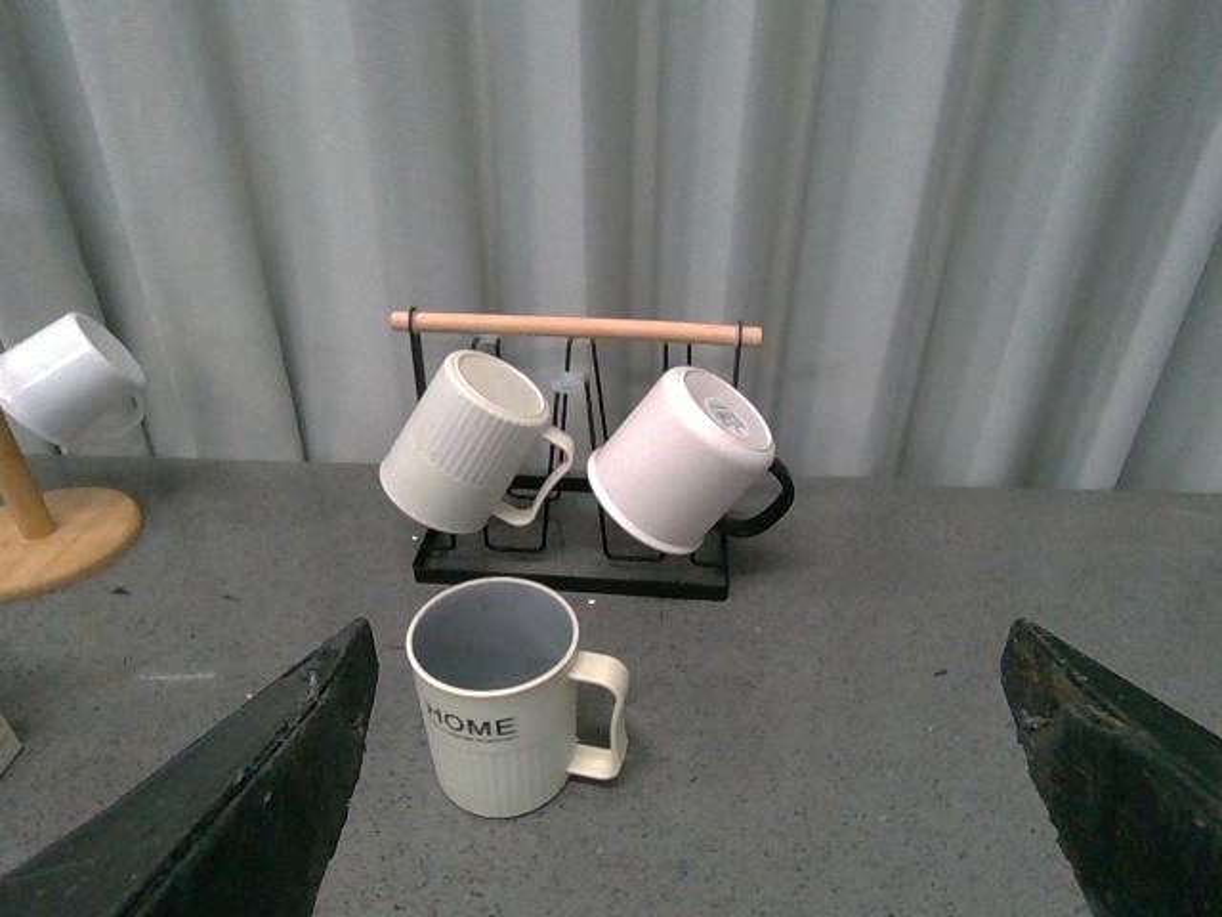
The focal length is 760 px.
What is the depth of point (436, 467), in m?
0.477
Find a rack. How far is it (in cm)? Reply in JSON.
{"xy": [558, 553], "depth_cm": 58.1}
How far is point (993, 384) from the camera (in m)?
0.649
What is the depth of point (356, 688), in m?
0.092
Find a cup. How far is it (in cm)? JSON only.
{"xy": [499, 663], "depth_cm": 43.6}
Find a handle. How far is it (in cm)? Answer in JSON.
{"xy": [600, 669], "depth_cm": 36.6}
